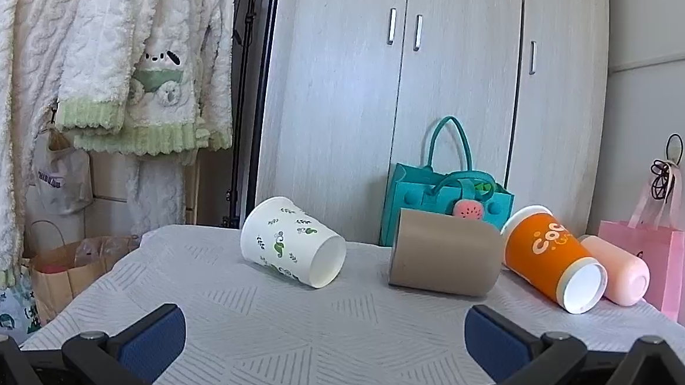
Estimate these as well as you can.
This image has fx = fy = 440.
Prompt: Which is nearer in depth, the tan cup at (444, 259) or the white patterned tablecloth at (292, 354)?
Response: the white patterned tablecloth

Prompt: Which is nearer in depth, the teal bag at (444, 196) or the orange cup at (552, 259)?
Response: the orange cup

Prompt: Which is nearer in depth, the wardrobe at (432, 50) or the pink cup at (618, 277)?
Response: the pink cup

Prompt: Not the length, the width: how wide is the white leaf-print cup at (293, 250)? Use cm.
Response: 6 centimetres

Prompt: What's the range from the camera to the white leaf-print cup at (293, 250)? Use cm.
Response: 39 centimetres

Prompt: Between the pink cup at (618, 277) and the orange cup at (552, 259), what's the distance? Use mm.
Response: 102 millimetres

